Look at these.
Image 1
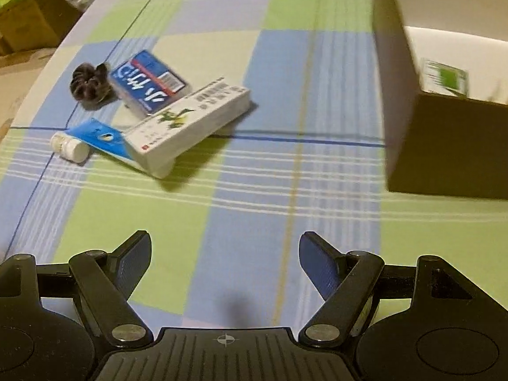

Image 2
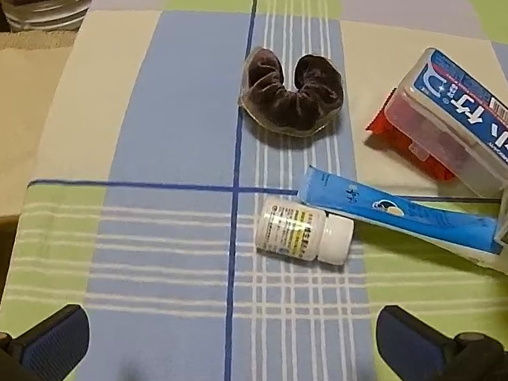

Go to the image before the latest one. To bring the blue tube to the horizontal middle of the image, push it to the right.
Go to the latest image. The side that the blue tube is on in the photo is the right.
